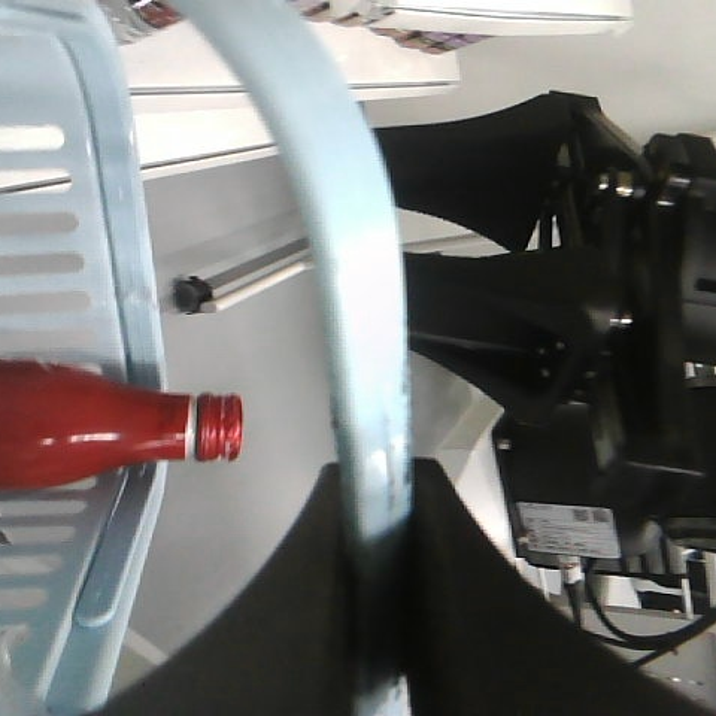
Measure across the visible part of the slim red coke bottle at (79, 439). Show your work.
Physical span ≈ 4.0 cm
Opposite edges: (79, 370), (79, 478)
Apparent span = 478 - 370 = 108 px
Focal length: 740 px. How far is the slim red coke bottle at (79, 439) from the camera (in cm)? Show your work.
Distance = focal length * physical span / apparent span = 740 * 4.0 / 108 = 27.4 cm
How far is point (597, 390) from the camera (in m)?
0.200
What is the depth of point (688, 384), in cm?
19.7
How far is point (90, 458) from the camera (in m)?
0.272
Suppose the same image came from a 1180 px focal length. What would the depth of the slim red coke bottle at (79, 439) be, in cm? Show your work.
Distance = focal length * physical span / apparent span = 1180 * 4.0 / 108 = 43.7 cm
